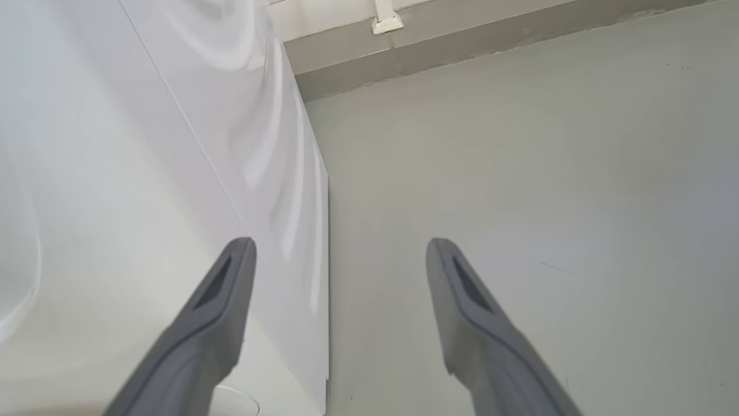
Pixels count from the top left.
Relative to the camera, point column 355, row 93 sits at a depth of 90.3 cm.
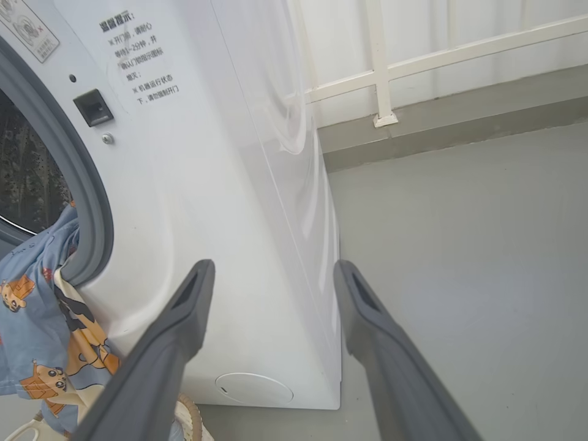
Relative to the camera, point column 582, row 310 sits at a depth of 42.8 cm.
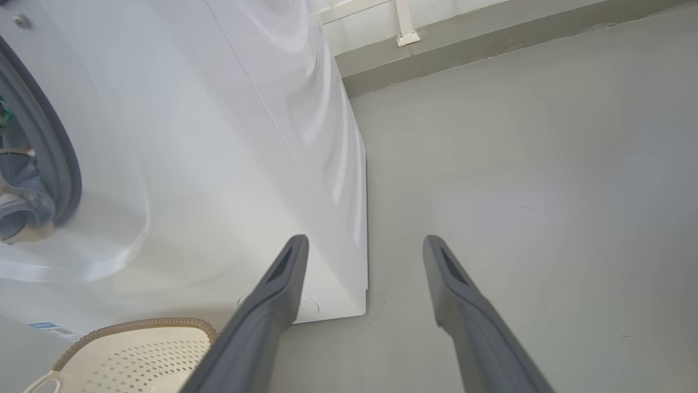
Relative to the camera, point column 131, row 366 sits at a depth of 41.3 cm.
